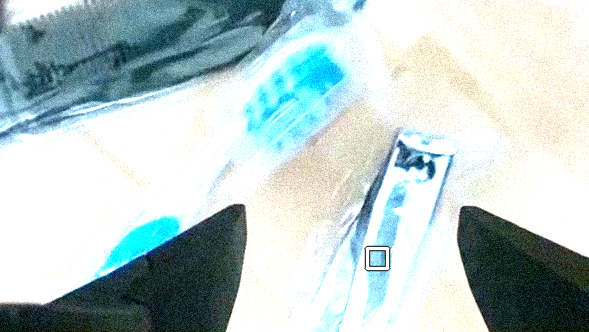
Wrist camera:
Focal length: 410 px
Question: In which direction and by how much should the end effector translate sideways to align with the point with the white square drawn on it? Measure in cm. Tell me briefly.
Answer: Around 0.8 cm to the right.

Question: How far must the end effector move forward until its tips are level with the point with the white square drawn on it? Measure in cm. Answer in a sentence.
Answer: I'd say 0.8 cm.

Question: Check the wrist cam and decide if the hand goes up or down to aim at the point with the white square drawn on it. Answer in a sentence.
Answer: The answer is down.

